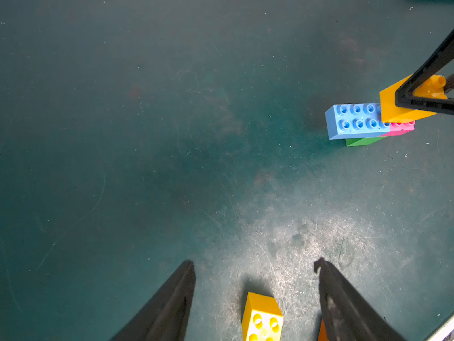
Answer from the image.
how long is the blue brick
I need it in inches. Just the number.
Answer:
2.2
